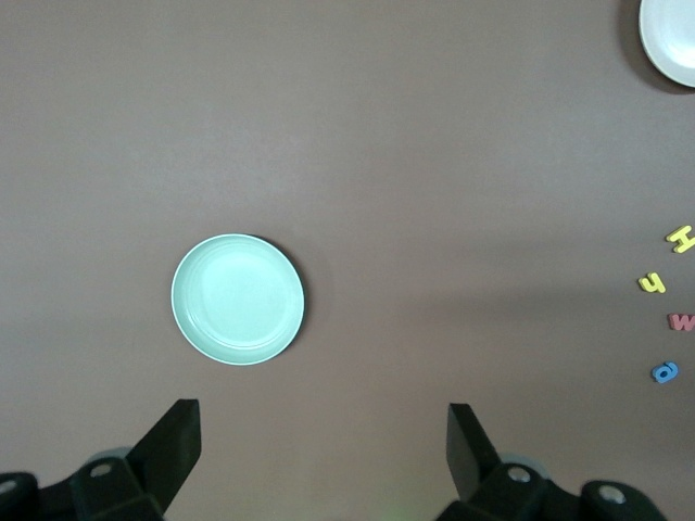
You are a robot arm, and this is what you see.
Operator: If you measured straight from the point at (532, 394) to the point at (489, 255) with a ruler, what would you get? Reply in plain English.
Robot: Measured point to point, the point at (532, 394) and the point at (489, 255) are 231 mm apart.
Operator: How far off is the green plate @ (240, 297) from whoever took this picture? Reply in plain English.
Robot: The scene depth at the green plate @ (240, 297) is 642 mm.
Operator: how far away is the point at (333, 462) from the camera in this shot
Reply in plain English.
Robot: Measured from the camera, the point at (333, 462) is 683 mm away.
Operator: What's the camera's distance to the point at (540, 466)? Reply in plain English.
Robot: Seen from the camera, the point at (540, 466) lies at a depth of 668 mm.
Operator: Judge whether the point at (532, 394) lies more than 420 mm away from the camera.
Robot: Yes.
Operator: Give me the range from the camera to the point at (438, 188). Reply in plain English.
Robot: The point at (438, 188) has a depth from the camera of 608 mm.
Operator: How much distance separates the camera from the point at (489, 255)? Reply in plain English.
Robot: From where the picture was taken, the point at (489, 255) is about 619 mm away.
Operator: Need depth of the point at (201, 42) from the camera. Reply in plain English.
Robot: The distance between the lens and the point at (201, 42) is 590 mm.
